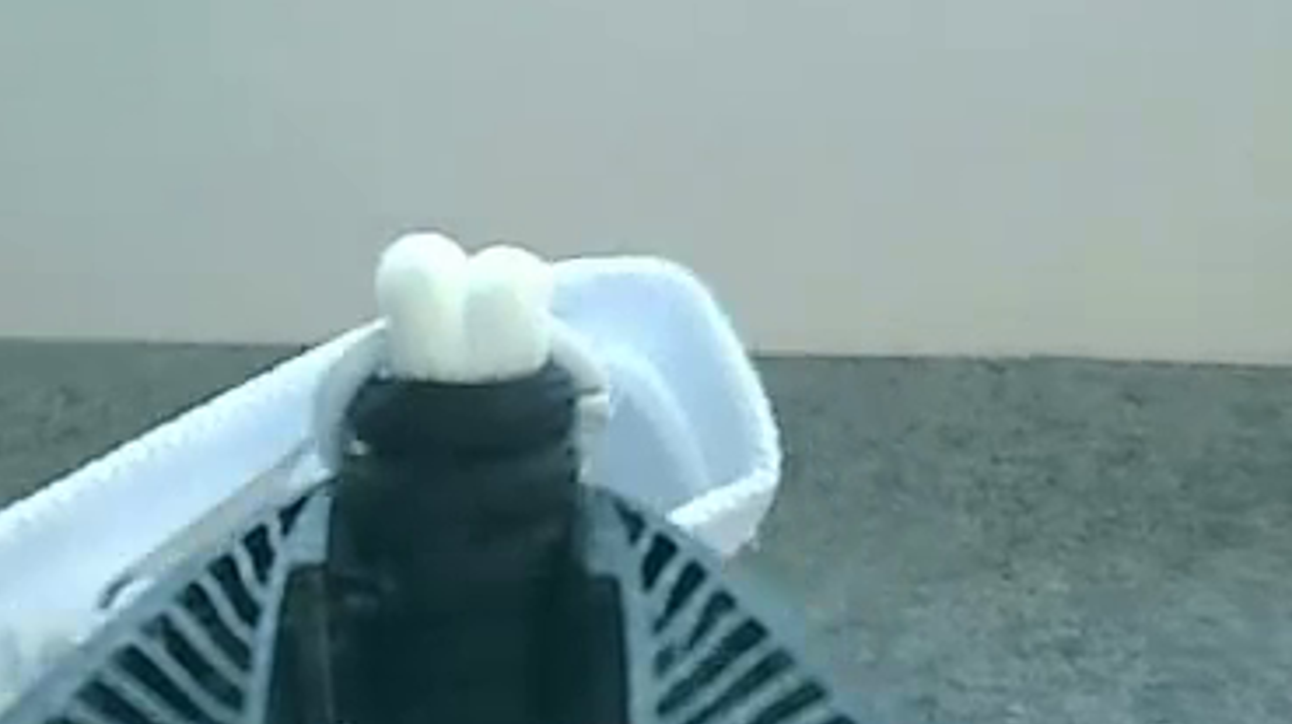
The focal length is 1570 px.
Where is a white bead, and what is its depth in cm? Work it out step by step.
Pixel: (446, 302)
Edge pixels: (379, 307), (551, 307)
Span in the image = 551 - 379 = 172 px
Real span ≈ 1.2 cm
Depth = focal length × real span / span in the image = 1570 × 1.2 / 172 = 11.0 cm
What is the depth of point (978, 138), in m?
0.50
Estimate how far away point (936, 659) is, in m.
0.40
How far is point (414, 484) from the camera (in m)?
0.11
